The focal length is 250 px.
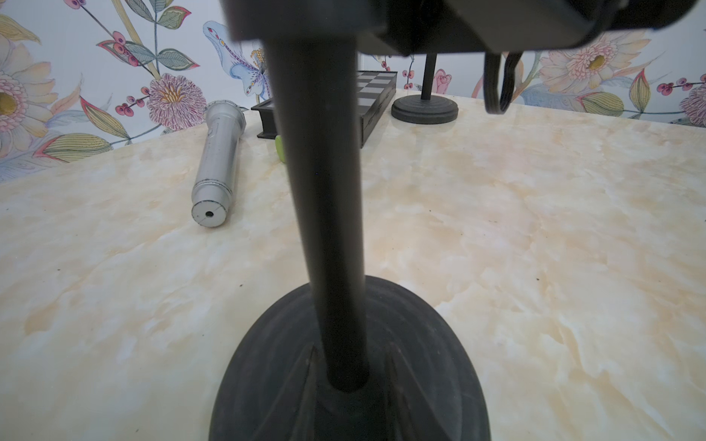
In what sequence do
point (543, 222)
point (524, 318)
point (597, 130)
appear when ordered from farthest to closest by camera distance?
point (597, 130), point (543, 222), point (524, 318)

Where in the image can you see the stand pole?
(327, 192)

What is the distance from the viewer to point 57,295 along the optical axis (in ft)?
0.542

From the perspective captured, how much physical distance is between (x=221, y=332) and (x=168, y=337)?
29mm

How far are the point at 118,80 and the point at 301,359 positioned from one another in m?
0.476

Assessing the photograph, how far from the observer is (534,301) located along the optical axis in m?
0.157

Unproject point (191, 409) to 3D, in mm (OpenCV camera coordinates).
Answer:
(-73, 80, 116)

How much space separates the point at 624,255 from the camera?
18.6 centimetres

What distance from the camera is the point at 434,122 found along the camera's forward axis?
0.403 m

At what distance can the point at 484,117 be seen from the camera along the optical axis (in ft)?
1.390

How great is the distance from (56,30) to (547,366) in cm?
55.6

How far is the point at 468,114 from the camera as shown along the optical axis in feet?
1.440

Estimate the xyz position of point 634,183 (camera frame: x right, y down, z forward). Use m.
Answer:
(0.290, -0.036, 0.261)

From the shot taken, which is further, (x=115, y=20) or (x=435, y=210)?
(x=115, y=20)

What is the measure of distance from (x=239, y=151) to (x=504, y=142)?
0.357m

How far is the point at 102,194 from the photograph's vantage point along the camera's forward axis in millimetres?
261

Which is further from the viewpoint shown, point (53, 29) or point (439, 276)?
point (53, 29)

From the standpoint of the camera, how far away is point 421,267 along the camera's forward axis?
179 millimetres
